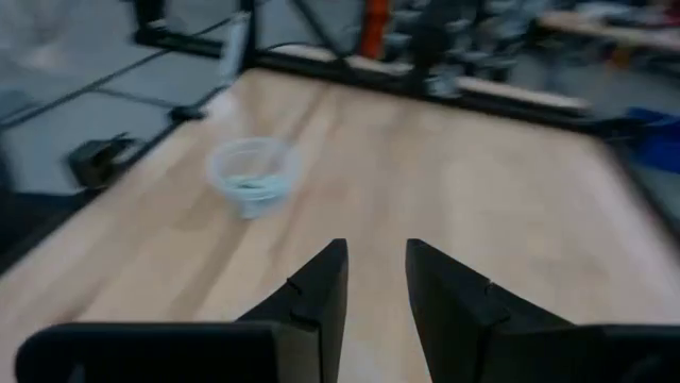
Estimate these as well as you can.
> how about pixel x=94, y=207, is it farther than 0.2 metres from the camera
yes
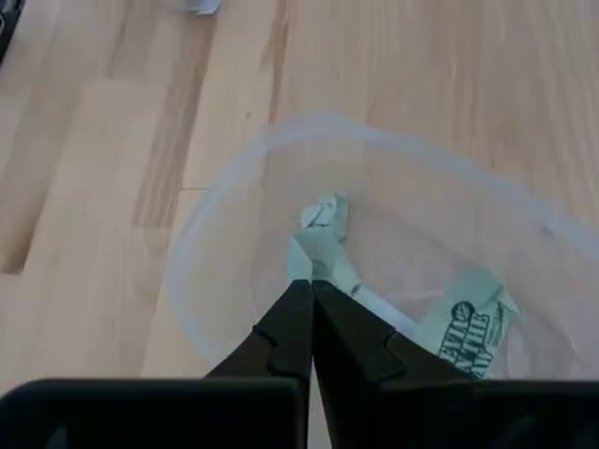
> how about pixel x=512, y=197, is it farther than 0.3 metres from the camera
no
